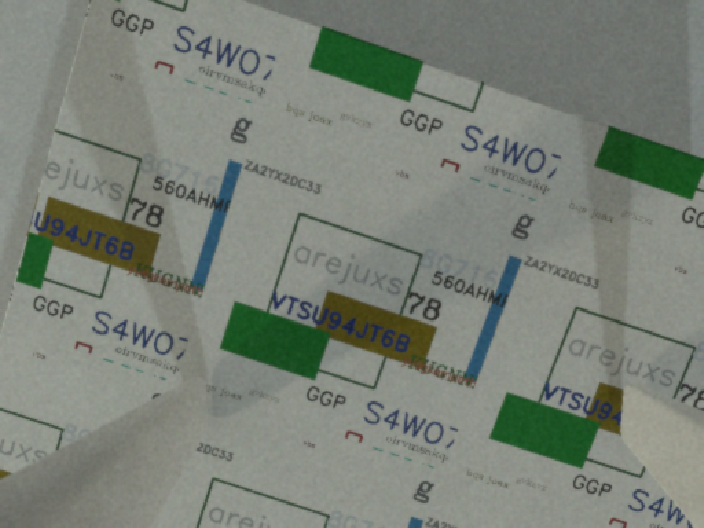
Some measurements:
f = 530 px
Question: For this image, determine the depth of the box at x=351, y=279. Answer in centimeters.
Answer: 13cm

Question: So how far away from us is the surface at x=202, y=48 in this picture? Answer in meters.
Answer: 0.13m

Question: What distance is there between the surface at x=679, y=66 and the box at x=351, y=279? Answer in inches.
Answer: 6in

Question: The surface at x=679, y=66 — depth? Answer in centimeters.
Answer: 18cm

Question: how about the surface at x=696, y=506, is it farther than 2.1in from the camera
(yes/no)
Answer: Yes

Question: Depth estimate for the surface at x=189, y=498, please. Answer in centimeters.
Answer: 14cm

